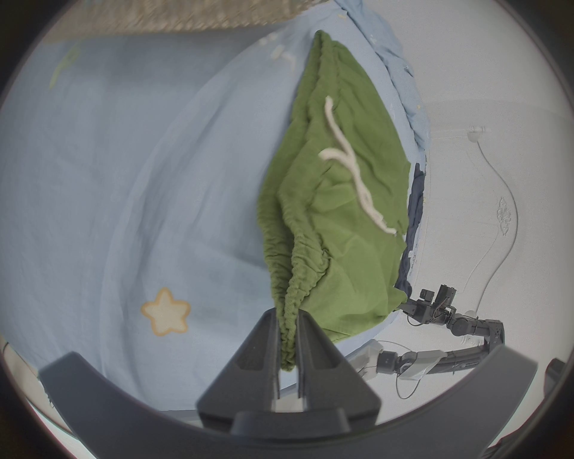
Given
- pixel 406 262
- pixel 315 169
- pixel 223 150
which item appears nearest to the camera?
pixel 223 150

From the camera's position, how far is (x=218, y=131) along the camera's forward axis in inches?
3.54

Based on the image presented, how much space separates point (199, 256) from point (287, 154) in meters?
0.100

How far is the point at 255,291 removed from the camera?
12.7 centimetres

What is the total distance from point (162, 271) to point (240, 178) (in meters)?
0.083

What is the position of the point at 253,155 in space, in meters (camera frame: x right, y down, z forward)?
(-0.025, -0.056, 0.109)

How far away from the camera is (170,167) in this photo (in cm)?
7.7

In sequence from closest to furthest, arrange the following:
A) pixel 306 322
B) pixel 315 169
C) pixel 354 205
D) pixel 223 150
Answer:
pixel 306 322, pixel 223 150, pixel 315 169, pixel 354 205

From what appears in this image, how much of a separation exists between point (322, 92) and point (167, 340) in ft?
0.861

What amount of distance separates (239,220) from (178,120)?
3.18 inches

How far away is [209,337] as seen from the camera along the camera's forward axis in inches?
4.12

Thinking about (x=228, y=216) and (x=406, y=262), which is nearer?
(x=228, y=216)

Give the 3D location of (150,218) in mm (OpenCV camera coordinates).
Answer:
(-81, -7, 74)

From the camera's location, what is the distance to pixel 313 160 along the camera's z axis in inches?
4.55

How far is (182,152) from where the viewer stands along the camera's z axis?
7.9 centimetres

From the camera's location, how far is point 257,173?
0.372 ft

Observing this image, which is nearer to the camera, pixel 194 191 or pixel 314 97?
pixel 194 191

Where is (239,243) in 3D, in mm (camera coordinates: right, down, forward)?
(-35, 10, 113)

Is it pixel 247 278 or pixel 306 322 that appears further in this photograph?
pixel 247 278

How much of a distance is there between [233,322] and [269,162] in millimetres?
138

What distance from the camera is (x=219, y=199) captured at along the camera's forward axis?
100 millimetres

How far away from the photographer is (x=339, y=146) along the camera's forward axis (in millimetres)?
137

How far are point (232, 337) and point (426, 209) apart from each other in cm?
117.8
